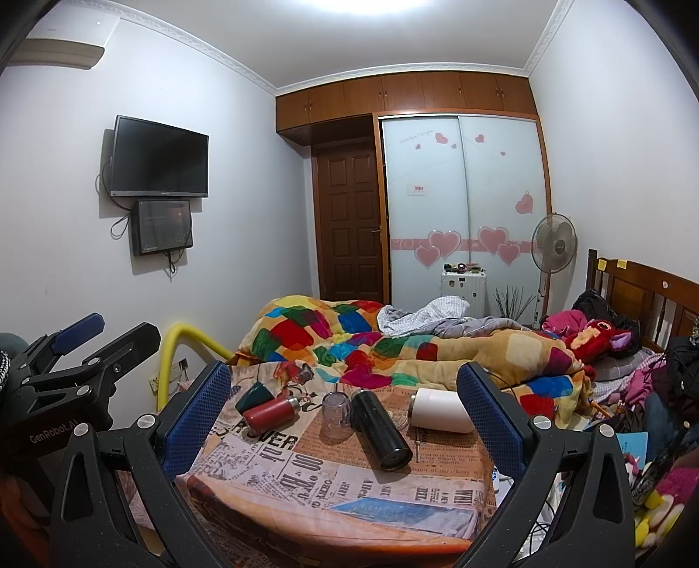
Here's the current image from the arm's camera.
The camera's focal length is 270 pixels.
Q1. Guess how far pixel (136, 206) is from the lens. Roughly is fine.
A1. I'd estimate 106 centimeters.

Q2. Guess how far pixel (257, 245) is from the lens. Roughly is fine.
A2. I'd estimate 227 centimeters.

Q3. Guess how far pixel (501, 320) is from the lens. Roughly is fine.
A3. I'd estimate 94 centimeters.

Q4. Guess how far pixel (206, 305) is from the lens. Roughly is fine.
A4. I'd estimate 169 centimeters.

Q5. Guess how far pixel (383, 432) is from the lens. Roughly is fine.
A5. I'd estimate 44 centimeters.

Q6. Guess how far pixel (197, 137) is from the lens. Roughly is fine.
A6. I'd estimate 137 centimeters.

